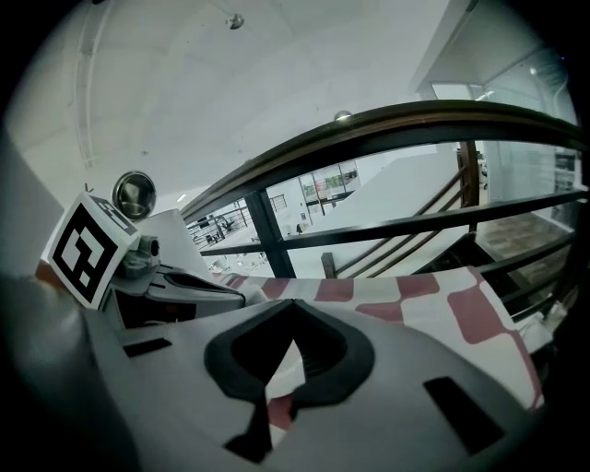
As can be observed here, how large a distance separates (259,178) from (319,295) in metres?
0.287

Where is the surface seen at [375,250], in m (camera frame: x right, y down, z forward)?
(1.051, 0.226, 1.689)

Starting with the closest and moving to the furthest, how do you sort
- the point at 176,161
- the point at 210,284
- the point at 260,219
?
the point at 210,284 → the point at 260,219 → the point at 176,161

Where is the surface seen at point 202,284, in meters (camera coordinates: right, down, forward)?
(-0.118, 0.064, 0.150)

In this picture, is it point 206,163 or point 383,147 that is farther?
point 206,163

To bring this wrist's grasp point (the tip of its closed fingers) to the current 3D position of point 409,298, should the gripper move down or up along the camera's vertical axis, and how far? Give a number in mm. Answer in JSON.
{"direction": "down", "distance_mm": 42}

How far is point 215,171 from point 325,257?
440.9 centimetres

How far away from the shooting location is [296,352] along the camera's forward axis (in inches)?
5.63

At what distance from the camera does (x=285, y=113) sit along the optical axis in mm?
3291

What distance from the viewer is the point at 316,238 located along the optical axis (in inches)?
13.12

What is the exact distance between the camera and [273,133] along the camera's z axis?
13.490 feet

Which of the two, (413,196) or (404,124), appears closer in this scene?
(404,124)

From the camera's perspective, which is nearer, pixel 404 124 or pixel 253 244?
pixel 404 124

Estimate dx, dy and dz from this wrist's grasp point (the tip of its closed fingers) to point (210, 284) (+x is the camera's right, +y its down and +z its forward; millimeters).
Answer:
(-101, 11, 47)

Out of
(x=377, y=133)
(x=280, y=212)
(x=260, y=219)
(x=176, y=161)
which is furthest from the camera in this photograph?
(x=280, y=212)

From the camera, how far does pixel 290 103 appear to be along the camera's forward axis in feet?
9.590

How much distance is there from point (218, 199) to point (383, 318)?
495mm

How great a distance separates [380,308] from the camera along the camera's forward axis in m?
0.166

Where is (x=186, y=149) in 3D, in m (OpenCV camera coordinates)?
(-3.208, -2.448, 3.089)

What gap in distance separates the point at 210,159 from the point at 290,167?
4983 mm

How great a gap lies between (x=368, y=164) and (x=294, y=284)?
247.64 inches

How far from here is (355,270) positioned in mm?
1904

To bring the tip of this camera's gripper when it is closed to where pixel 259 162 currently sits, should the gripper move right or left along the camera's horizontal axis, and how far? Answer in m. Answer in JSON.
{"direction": "left", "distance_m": 0.079}

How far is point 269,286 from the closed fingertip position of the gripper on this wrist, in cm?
21.3

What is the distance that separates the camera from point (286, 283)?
11.50 inches

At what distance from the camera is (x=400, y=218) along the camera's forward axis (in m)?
0.260

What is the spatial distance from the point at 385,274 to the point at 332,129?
2.019 m
